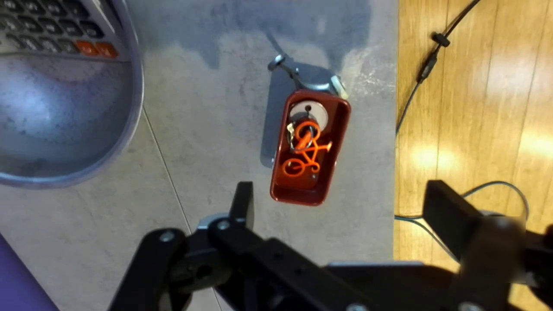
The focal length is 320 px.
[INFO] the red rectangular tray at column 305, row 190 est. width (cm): 4.9
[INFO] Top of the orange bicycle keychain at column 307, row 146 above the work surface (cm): 4.1
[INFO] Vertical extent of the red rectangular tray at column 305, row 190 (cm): 3.9
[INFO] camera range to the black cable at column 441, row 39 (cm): 97.8
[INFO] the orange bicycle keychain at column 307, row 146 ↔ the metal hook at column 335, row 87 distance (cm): 5.1
